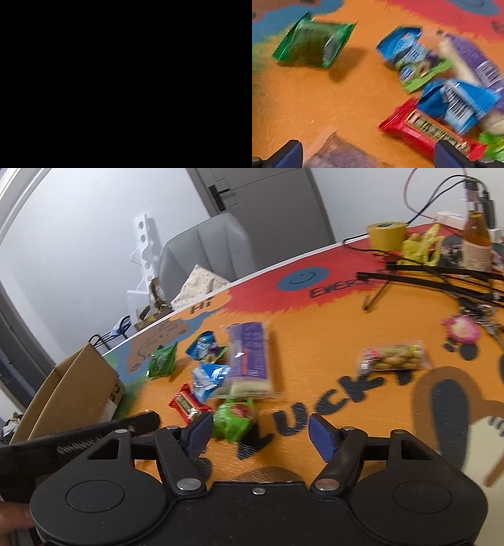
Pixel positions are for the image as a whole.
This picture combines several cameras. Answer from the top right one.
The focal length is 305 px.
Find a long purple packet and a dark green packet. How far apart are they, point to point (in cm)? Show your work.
Long purple packet: at (478, 74), depth ≈ 23.9 cm
Dark green packet: at (313, 46), depth ≈ 24.1 cm
Difference in the image plane ≈ 13.7 cm
Depth difference = 24.1 − 23.9 = 0.2 cm
Straight-line distance = √(difference in the image plane² + depth difference²) = √(13.7² + 0.2²) = 13.7 cm
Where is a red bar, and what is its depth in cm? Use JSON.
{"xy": [430, 129], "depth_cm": 19.8}
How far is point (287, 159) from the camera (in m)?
0.119
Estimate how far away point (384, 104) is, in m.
0.236
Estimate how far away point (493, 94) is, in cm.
21.4
